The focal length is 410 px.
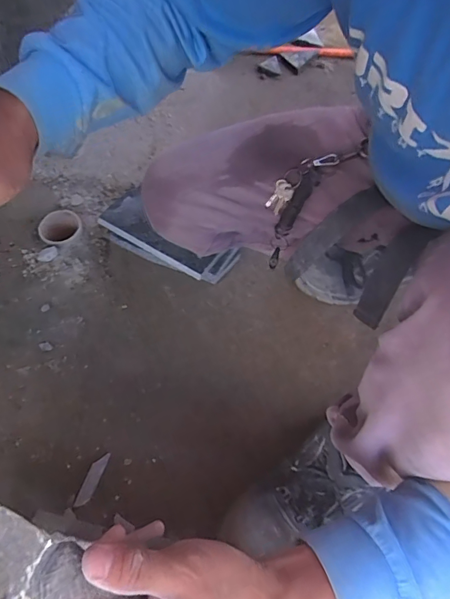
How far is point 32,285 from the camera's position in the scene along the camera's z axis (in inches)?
29.51

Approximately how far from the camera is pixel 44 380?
649 millimetres

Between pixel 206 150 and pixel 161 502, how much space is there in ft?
1.59

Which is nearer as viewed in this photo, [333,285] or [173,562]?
[173,562]

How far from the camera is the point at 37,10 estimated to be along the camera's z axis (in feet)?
3.71

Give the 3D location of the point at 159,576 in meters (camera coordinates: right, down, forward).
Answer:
(-0.037, 0.156, 0.227)

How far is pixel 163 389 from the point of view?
0.67 m

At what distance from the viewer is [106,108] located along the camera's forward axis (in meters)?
0.35

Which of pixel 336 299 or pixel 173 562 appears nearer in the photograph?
pixel 173 562

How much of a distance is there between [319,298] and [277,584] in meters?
0.56

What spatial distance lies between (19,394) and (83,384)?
0.10m

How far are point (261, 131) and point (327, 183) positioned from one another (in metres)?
0.11

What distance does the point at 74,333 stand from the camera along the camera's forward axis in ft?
2.29

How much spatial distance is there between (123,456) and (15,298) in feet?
1.16

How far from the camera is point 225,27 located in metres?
0.37

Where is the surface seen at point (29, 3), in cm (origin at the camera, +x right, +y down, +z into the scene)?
(-52.9, -79.8, 110.2)

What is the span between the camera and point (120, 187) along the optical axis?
0.91 m

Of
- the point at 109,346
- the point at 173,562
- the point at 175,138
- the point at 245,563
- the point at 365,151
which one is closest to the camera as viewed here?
the point at 173,562

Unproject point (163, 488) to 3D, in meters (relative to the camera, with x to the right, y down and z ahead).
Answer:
(-0.087, 0.269, 0.576)

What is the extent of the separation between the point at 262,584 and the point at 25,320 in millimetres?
606

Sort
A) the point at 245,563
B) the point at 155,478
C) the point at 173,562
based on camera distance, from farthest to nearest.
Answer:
1. the point at 155,478
2. the point at 245,563
3. the point at 173,562

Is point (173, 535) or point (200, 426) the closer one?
point (173, 535)

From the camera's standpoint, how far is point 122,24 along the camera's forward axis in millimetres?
329
